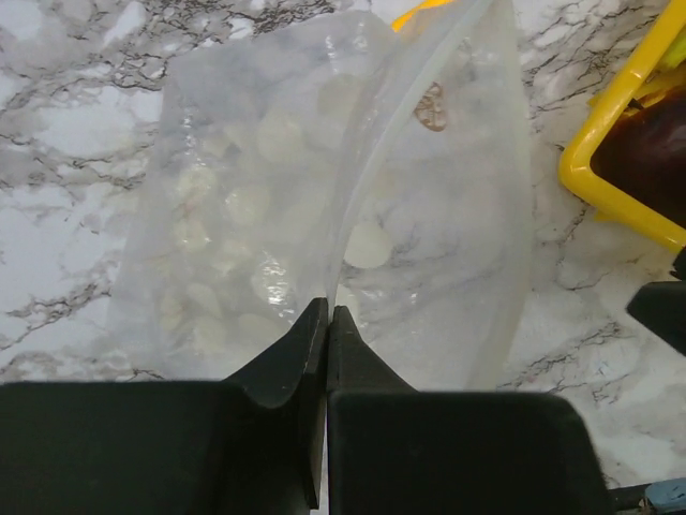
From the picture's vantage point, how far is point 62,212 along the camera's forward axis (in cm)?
32.6

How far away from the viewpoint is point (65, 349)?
0.335m

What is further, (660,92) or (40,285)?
(40,285)

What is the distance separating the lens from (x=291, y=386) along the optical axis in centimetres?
7.7

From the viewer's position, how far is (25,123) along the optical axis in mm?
323

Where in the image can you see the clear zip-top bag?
(322,193)

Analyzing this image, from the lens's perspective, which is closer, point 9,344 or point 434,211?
point 434,211

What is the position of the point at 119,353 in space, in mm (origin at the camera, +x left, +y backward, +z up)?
(179, -330, -72)

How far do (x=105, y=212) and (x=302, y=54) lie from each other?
7.54 inches

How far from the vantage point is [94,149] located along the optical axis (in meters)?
0.319

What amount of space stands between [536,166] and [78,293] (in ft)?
1.168

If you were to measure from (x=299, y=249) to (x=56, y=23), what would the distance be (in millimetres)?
253

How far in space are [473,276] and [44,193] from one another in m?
0.334

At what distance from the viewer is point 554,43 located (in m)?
0.277

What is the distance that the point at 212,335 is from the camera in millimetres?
315

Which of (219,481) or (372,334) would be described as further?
(372,334)

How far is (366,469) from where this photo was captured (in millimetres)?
30

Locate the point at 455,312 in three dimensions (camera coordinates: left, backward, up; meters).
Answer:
(-0.078, -0.298, -0.036)
